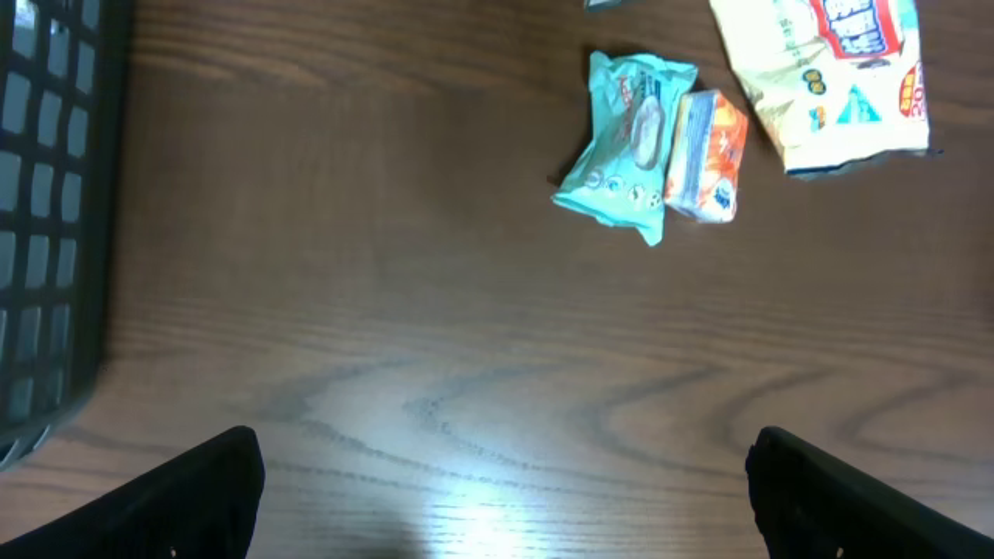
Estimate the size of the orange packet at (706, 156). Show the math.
Physical size ~ 8.0 cm
Opposite edges: (698, 219), (715, 90)
Size in pixels = sqrt((715 - 698)**2 + (219 - 90)**2) = 130 px
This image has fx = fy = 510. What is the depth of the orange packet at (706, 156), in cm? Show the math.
Depth = focal length * physical size / size in pixels = 510 * 8.0 / 130 = 31.4 cm
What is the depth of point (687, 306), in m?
0.354
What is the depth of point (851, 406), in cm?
36.3
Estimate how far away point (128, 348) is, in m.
0.321
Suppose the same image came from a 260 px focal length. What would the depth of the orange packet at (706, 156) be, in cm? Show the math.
Depth = focal length * physical size / size in pixels = 260 * 8.0 / 130 = 16.0 cm
